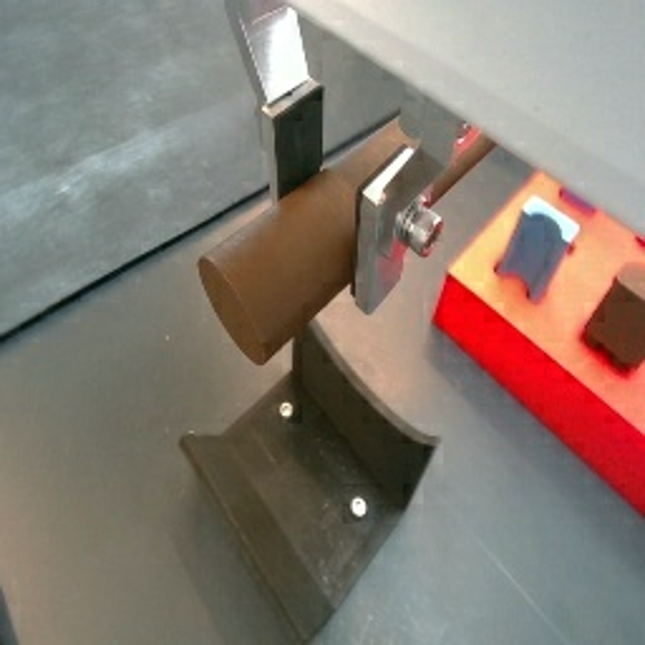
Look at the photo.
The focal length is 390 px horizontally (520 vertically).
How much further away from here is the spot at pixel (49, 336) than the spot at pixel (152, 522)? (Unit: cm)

6.8

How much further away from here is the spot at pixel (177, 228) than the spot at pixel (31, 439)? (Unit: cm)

11.1

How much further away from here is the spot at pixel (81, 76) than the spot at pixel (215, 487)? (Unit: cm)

11.8

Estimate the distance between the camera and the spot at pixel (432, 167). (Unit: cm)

11.5

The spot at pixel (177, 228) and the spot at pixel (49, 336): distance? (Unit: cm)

13.5

